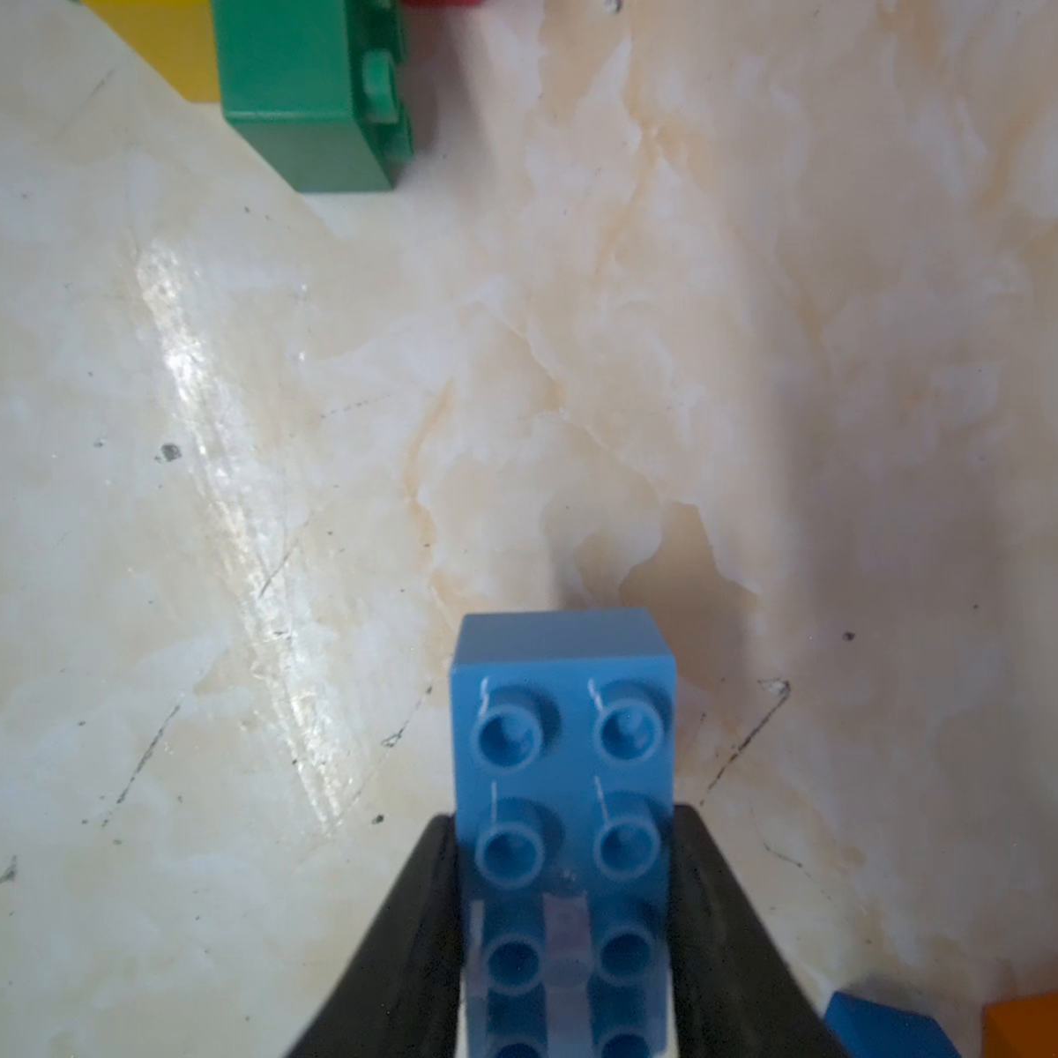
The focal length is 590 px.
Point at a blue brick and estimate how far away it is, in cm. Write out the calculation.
Location: (561, 681)
Opposite edges: (458, 833), (669, 833)
Size in the image = 669 − 458 = 211 px
Physical size ≈ 3.0 cm
Distance from the camera = focal length × physical size / size in the image = 590 × 3.0 / 211 = 8.4 cm
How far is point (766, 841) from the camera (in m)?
0.15
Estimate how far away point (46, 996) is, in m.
0.14
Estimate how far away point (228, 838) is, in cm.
13.5
